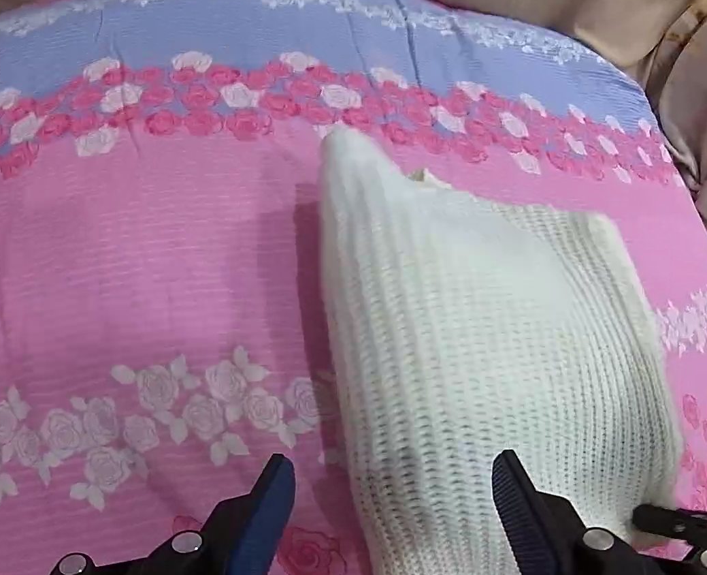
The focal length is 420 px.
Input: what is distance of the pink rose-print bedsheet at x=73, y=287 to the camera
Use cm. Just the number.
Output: 20.8
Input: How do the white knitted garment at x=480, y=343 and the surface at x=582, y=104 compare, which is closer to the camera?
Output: white knitted garment at x=480, y=343
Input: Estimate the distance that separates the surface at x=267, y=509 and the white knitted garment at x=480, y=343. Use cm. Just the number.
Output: 13.2
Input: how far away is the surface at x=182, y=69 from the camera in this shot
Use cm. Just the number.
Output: 31.5
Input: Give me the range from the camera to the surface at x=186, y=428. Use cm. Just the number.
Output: 19.4
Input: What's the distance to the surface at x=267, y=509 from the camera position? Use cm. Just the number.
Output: 8.9
